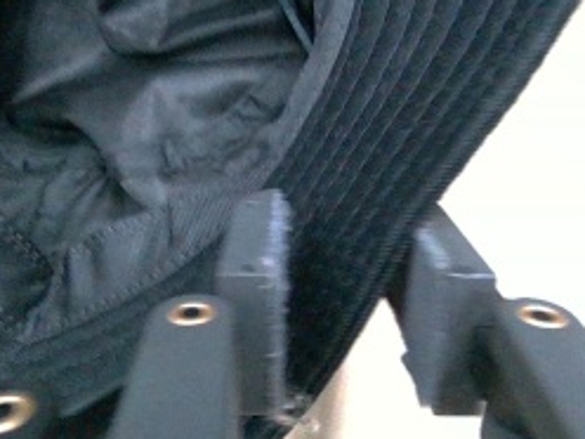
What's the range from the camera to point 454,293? About 7.2 cm
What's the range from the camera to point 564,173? About 17.7 cm
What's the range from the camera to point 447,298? About 7.2 cm
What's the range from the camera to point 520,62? About 8.0 cm
